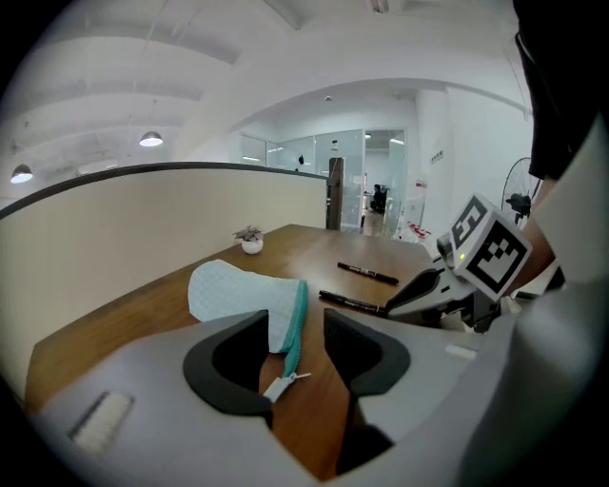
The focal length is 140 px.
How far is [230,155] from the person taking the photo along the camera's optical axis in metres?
2.85

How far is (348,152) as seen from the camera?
294.7cm

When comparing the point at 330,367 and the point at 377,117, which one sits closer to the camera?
the point at 330,367

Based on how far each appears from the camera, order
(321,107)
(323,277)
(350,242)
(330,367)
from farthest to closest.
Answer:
1. (321,107)
2. (350,242)
3. (323,277)
4. (330,367)

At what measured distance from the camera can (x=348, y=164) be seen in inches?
119.29

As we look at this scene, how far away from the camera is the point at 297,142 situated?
3.49m

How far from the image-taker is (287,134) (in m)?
3.41

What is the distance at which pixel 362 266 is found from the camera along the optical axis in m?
0.33

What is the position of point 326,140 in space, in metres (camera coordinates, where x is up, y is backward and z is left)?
(2.478, -3.084, -0.647)

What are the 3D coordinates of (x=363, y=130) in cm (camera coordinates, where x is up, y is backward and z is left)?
(246.7, -259.6, -141.8)

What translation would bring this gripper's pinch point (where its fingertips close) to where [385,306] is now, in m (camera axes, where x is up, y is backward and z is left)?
(-0.052, -0.087, -0.128)

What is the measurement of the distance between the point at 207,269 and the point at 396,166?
12.478 ft

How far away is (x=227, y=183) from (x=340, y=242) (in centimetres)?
41.8

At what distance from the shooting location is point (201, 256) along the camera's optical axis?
36.5 cm

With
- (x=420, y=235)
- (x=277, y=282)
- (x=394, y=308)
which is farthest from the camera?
(x=420, y=235)

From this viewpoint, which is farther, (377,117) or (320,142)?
(320,142)

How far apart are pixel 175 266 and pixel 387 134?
407.1cm

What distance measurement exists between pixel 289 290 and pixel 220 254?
0.965ft

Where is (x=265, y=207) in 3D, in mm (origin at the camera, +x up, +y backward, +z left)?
(135, -571, 142)

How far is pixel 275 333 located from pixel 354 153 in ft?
12.08

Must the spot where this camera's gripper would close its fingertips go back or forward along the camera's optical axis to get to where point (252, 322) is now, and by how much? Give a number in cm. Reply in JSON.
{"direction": "back", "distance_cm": 3.0}

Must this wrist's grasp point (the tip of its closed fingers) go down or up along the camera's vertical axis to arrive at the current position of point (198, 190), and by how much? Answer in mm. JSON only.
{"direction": "up", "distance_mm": 189}

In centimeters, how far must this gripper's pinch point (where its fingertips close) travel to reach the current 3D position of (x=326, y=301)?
13.4

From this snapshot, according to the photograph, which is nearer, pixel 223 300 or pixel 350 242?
pixel 223 300

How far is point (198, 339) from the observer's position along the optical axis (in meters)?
0.05

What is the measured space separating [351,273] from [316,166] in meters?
3.74

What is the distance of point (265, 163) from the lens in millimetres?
3728
